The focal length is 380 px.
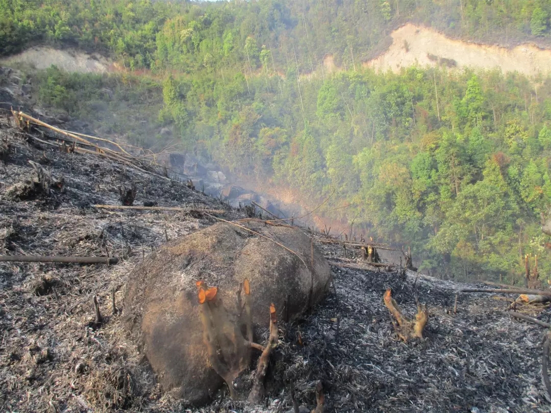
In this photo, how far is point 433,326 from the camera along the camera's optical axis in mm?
3518

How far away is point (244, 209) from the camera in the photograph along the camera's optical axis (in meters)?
8.17

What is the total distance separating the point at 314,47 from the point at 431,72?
16233 millimetres

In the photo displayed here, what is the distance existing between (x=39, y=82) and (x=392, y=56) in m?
29.6

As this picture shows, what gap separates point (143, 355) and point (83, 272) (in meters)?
1.47

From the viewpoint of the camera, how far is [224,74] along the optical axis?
143 feet

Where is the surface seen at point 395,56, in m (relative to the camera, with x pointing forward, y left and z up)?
(35.94, -11.42, 14.34)

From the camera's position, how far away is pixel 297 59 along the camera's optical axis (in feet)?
143

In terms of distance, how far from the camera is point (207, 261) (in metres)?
2.98

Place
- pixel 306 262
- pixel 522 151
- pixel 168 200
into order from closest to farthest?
pixel 306 262 → pixel 168 200 → pixel 522 151

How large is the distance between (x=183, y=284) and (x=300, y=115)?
36815 mm

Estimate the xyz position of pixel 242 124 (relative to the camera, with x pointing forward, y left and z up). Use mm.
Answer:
(37125, 3296, 8075)

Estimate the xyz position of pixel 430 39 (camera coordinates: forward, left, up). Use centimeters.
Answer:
(3397, -1402, 1508)

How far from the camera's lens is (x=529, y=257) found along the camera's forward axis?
16.9 meters

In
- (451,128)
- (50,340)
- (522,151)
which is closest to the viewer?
(50,340)

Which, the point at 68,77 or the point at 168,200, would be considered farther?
the point at 68,77

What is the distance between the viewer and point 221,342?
227 cm

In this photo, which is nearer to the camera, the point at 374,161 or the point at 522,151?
the point at 522,151

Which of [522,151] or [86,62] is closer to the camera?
[522,151]

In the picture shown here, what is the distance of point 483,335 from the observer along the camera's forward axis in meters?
3.48

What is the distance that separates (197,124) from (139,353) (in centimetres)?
3687

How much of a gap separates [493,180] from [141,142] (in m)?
22.9

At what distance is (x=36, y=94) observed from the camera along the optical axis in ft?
68.4
